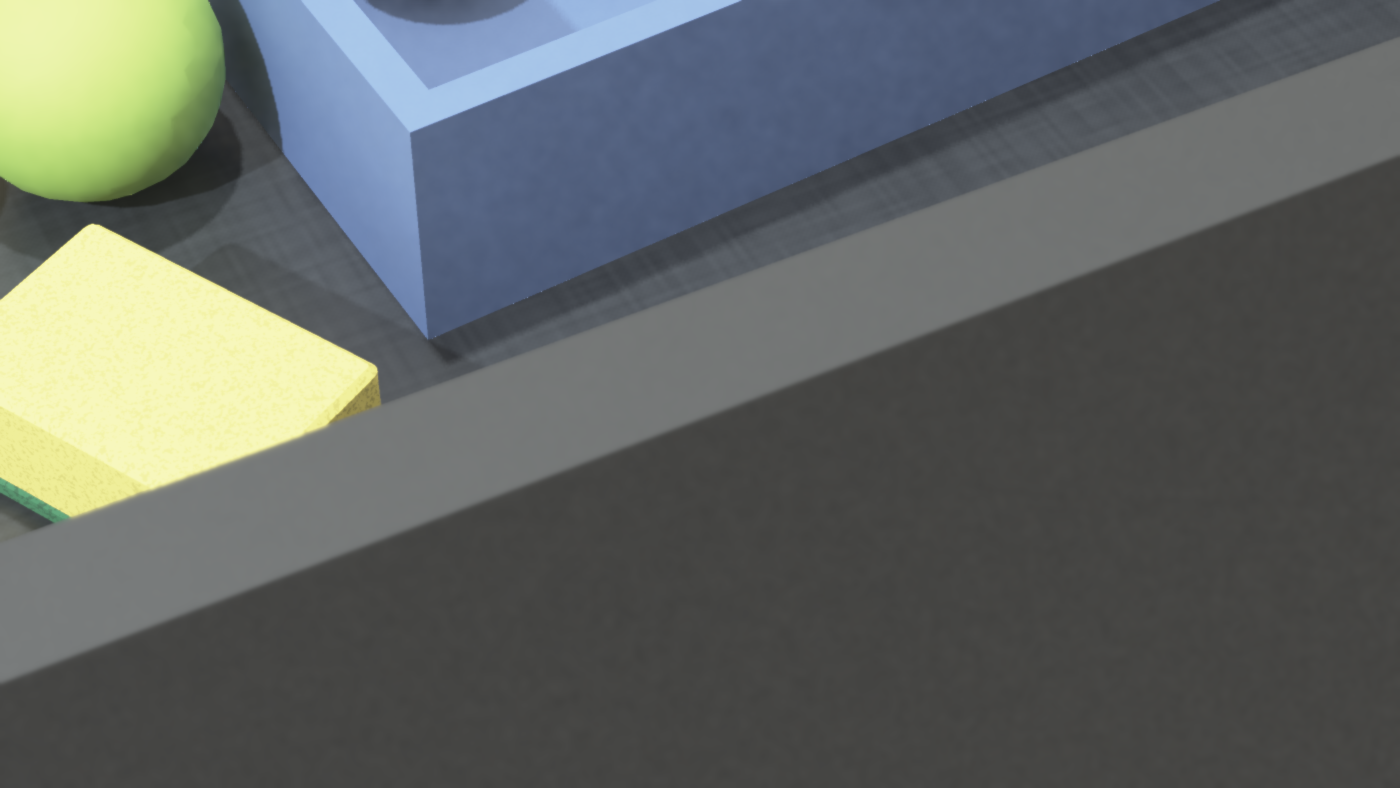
Depth to the surface at 464,53, please. No need to be exact.

85 centimetres.

Depth to the sponge at pixel 149,377, please. No need to be exact.

71 centimetres.

Depth to the surface at 555,197, please. No need to be exact.

77 centimetres.

Depth to the surface at 36,75, please. No need to be exact.

76 centimetres.

Depth to the surface at 198,94, please. No need to be exact.

78 centimetres.

Depth to the surface at 455,556, please. No need to be exact.

35 centimetres.

Report the point-to-point distance between the surface at 555,197 and the sponge at pixel 149,377. No need to be exact.

12 centimetres.

Need depth of the surface at 1246,248 from the camera. No need to be exact.

39 centimetres.

